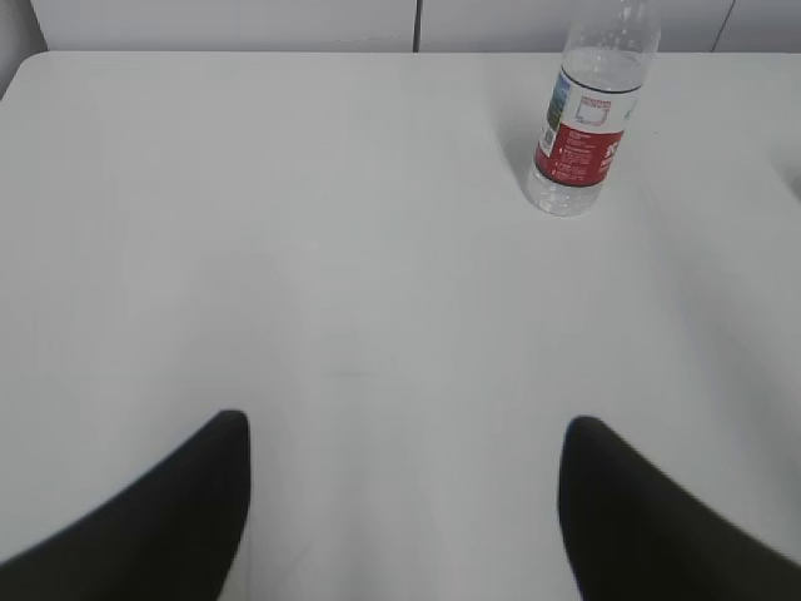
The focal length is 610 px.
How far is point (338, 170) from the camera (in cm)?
54.7
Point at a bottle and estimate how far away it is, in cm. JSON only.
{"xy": [613, 40], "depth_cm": 41.1}
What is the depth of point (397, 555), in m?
0.331
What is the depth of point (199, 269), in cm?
46.0
